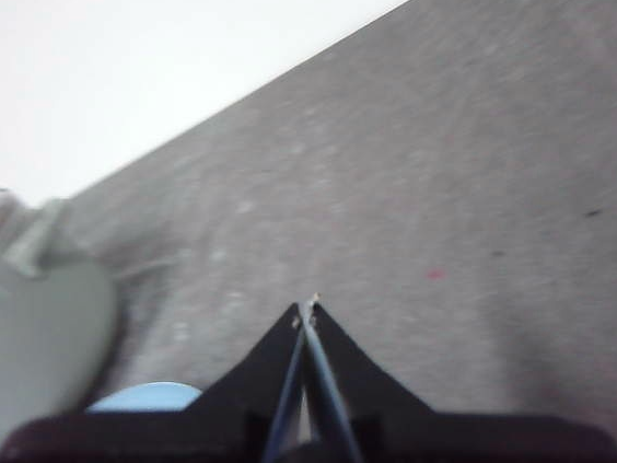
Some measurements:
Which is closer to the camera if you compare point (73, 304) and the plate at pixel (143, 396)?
The plate at pixel (143, 396).
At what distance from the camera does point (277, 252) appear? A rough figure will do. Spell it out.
Forty centimetres.
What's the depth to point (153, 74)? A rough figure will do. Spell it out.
Seventy-four centimetres.
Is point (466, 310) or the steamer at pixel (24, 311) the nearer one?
Point (466, 310).
